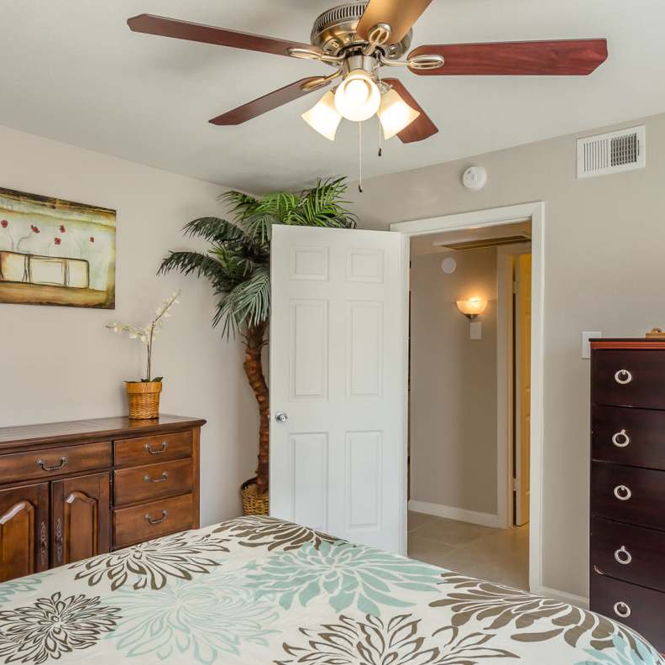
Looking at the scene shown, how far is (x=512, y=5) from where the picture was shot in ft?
6.71

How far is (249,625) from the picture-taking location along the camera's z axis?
1358 millimetres

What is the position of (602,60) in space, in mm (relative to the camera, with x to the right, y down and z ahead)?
(751, -758, 1728)

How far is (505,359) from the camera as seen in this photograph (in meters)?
4.83

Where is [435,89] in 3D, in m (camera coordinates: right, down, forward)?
(0.45, -1.06, 2.67)

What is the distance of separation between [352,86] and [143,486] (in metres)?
2.31

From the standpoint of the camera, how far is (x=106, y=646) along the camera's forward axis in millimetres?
1236

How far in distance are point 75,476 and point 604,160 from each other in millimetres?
3057

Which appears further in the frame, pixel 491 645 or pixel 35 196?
pixel 35 196

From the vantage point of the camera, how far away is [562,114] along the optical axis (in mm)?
3003

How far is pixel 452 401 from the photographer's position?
16.8 ft

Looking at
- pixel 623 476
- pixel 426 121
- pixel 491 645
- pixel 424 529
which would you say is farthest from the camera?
pixel 424 529

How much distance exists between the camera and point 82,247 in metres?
3.39

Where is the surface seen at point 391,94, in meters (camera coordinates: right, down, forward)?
(0.18, -0.74, 1.88)

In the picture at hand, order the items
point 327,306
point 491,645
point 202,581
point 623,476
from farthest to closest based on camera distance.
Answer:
point 327,306 > point 623,476 > point 202,581 > point 491,645

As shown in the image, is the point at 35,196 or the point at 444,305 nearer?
the point at 35,196

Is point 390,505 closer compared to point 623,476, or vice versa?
point 623,476

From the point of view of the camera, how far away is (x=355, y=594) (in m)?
1.54

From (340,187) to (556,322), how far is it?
5.26ft

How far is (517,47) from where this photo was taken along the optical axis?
168 centimetres

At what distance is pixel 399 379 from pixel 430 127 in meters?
1.94

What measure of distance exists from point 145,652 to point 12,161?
275 centimetres

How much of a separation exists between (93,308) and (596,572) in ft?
9.57
